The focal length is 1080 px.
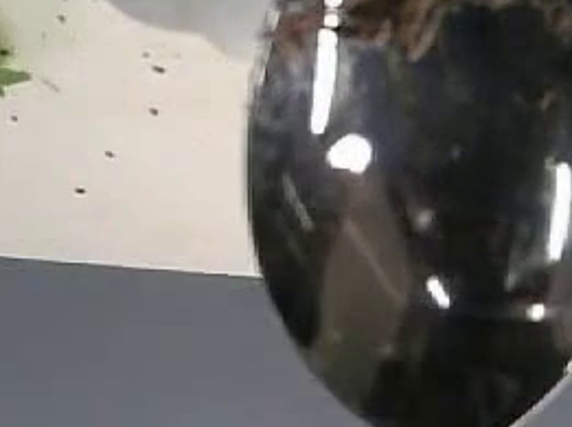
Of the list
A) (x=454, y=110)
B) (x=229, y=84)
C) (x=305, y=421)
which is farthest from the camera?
(x=305, y=421)

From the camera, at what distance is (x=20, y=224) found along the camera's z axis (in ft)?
1.745

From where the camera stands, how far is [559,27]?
3.89 inches

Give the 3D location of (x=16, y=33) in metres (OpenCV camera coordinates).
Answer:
(-0.080, -0.054, 0.346)

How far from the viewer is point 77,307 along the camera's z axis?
2.826 ft

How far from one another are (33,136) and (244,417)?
1.286 ft

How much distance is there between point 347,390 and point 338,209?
0.063 ft

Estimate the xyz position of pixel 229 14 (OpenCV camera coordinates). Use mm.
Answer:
(-7, -25, 140)

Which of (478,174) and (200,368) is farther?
(200,368)

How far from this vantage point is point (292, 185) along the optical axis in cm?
10.6

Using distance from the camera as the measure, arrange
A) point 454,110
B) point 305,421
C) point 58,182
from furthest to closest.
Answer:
point 305,421
point 58,182
point 454,110

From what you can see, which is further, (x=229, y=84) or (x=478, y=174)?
(x=229, y=84)

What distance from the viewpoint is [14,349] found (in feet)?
2.857

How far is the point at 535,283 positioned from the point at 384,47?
0.088ft

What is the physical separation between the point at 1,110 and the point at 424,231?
32.8cm

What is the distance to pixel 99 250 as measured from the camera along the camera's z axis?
548 mm

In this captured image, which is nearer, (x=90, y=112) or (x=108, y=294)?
(x=90, y=112)

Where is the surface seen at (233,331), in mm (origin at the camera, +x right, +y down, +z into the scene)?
(-38, 87, 800)

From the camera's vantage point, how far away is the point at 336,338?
0.354ft

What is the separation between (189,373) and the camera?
0.800 metres

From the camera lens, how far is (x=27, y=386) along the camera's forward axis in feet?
2.795

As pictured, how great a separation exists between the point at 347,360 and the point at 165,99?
0.877ft

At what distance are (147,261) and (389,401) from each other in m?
0.446
